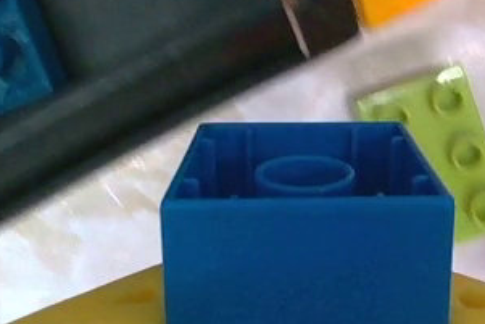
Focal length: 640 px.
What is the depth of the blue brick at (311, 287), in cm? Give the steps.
Physical span: about 3.4 cm
Endpoints: (165, 287), (448, 287)
Apparent span = 448 - 165 = 283 px
Depth = focal length * physical span / apparent span = 640 * 3.4 / 283 = 7.7 cm
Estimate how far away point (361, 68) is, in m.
0.20
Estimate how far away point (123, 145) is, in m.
0.16
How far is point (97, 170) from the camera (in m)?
0.16
